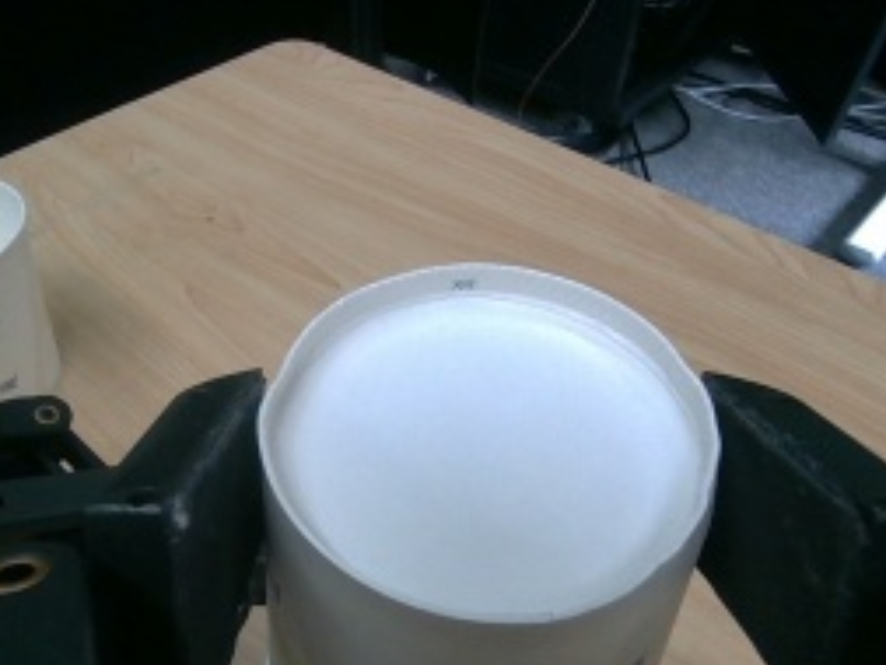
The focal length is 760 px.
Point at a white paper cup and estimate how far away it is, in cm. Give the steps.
Location: (488, 428)
Edge pixels: (272, 542), (703, 536)
Size in the image = √((703 − 272)² + (542 − 536)²) = 431 px
Actual size ≈ 4.5 cm
Distance from the camera = focal length × actual size / size in the image = 760 × 4.5 / 431 = 7.9 cm
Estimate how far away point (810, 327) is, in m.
0.372
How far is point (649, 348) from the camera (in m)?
0.094
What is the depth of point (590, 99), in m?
1.559
